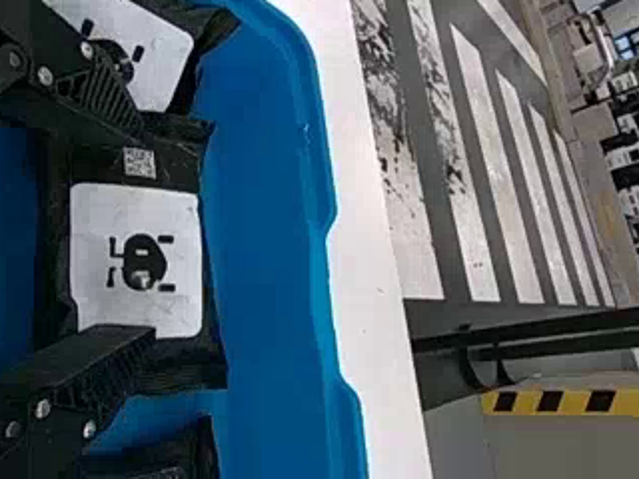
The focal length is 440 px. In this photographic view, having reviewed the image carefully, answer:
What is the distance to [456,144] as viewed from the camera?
2.758 meters

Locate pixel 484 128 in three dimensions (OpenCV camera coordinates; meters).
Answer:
(1.226, -0.830, 3.302)

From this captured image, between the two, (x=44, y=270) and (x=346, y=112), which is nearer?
(x=44, y=270)

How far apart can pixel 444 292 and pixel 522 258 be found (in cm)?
131.0

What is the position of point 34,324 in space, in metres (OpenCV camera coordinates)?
(-0.112, 0.034, 0.164)

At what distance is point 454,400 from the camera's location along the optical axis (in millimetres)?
1883

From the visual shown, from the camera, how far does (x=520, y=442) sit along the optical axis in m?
1.979

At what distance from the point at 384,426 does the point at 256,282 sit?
0.166 meters

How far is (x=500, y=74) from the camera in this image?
4.115 m

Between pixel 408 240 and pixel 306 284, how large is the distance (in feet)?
5.942

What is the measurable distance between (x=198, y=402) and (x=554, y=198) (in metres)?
4.749

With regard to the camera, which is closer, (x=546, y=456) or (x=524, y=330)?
(x=524, y=330)

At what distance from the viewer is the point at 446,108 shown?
9.253ft

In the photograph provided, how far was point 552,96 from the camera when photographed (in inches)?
227.95

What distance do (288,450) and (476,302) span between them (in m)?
2.297

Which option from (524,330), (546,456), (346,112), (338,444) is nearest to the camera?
(338,444)

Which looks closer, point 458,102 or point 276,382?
point 276,382

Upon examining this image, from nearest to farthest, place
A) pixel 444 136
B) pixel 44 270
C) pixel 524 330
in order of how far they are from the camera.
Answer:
pixel 44 270 < pixel 524 330 < pixel 444 136

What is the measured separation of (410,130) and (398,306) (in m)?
2.076

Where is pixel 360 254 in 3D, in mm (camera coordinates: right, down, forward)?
(33, 12, 360)

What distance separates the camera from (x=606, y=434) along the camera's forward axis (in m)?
1.778

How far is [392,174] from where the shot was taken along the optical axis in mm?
2035

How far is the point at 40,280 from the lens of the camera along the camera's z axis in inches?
6.43
